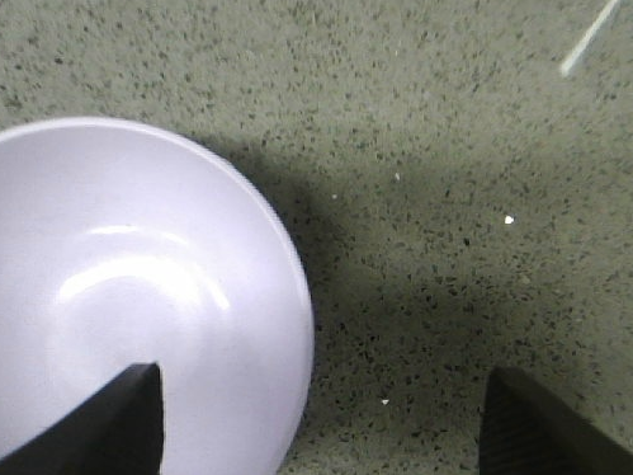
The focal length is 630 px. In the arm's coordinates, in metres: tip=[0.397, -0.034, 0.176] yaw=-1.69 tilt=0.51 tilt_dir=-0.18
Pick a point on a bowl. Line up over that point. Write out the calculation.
Bowl: at (95, 245)
Where the gripper would land: (316, 388)
Offset right in the picture ≈ -0.079 m
Offset up in the picture ≈ 0.047 m
Picture right, in the arm's axes = (cos(yaw), sin(yaw)) = (cos(-1.69), sin(-1.69)) = (-0.119, -0.993)
Picture up, in the arm's axes = (-sin(yaw), cos(yaw)) = (0.993, -0.119)
Move = offset right × picture right + offset up × picture up = -0.079 × (-0.119, -0.993) + 0.047 × (0.993, -0.119) = (0.056, 0.073) m
Target = tip + move = (0.397, -0.034) + (0.056, 0.073) = (0.453, 0.039) m
Length of the move = √(0.056² + 0.073²) = 0.092 m
Already lined up (within 0.02 m)? 0.092 ≥ 0.02, so no
